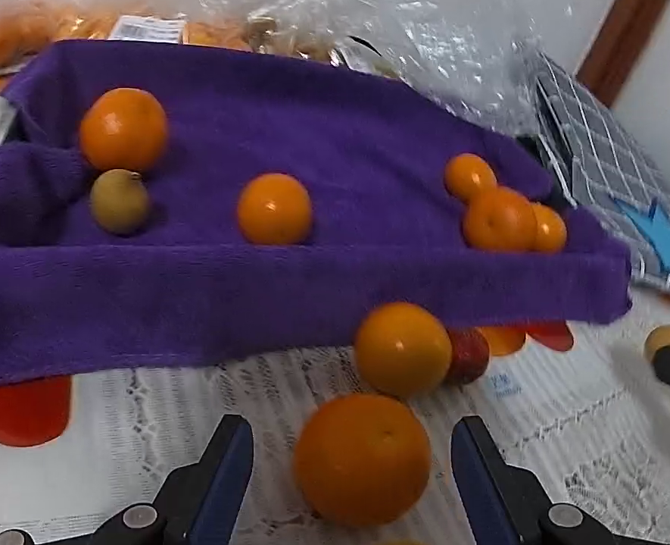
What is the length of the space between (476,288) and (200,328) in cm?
11.7

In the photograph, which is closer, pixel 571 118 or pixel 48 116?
pixel 48 116

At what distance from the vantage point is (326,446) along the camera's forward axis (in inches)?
4.56

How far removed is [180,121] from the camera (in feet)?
0.847

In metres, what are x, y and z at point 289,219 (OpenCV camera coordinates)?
(-0.018, -0.021, 0.185)

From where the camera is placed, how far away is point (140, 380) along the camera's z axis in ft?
0.457

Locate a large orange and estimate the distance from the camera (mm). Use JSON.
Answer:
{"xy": [359, 459], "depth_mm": 113}

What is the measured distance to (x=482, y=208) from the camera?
9.46 inches

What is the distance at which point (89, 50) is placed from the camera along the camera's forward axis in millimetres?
237

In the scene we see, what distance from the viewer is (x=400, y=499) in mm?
114

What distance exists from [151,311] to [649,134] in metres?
0.733

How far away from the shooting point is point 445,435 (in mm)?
163

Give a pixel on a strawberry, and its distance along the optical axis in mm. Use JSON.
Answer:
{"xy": [468, 354], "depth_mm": 172}

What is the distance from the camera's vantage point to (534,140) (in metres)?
0.412

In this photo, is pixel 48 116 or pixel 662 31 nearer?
pixel 48 116

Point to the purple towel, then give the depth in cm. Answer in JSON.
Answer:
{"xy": [238, 303], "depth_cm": 14.6}

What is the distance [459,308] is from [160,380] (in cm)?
12.6

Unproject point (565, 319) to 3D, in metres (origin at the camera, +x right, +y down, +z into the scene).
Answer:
(0.132, 0.025, 0.241)

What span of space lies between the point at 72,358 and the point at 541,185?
0.991ft

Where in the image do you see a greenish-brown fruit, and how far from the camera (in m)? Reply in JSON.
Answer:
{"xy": [119, 202], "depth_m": 0.164}

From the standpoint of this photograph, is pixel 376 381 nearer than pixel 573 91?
Yes
